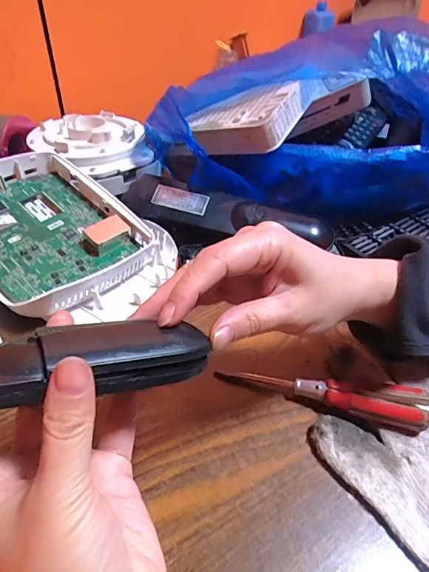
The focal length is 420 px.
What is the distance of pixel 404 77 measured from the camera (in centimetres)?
42.2

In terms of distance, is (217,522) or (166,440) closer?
(217,522)

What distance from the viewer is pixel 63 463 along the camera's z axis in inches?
5.75

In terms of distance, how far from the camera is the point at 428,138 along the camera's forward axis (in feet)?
1.572

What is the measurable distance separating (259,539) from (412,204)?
0.368 metres

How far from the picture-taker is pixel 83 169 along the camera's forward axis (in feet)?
1.458

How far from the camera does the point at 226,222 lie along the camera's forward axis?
391mm

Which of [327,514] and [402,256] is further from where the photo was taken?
[402,256]

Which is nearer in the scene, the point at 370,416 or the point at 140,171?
the point at 370,416

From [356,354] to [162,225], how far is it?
0.208 meters

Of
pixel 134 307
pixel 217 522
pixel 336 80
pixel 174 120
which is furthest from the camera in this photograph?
pixel 336 80

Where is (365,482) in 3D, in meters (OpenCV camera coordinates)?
(0.088, 0.115, 0.243)

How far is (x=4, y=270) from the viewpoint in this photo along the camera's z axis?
1.145ft

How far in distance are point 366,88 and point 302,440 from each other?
1.204 feet

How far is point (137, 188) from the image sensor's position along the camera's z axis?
0.413 meters

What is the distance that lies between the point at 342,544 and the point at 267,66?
1.452 ft

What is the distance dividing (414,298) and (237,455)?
143 mm

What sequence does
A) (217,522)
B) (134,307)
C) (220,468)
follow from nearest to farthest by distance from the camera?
(217,522), (220,468), (134,307)

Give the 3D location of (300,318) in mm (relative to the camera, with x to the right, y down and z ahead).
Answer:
(45, 17, 219)

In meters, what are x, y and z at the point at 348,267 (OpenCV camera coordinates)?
(0.079, -0.011, 0.245)

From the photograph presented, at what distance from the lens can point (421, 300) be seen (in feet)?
0.789

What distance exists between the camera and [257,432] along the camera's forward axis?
27.3 cm

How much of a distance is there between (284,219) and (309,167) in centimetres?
6.9
